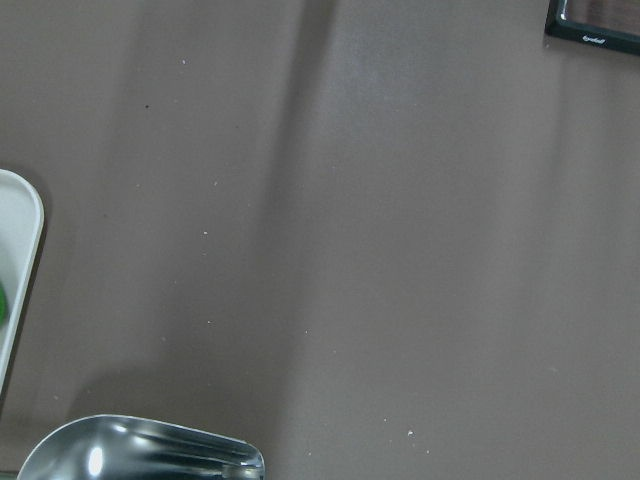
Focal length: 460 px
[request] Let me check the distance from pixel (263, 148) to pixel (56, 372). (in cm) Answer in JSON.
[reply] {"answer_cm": 21.8}
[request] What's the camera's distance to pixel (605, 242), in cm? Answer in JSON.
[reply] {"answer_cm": 33.2}
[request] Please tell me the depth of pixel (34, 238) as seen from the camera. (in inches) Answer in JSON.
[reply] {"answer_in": 12.9}
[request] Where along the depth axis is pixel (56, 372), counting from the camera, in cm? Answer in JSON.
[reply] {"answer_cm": 32.8}
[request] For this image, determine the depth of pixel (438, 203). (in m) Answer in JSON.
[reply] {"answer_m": 0.336}
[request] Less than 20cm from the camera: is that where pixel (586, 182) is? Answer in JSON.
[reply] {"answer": false}
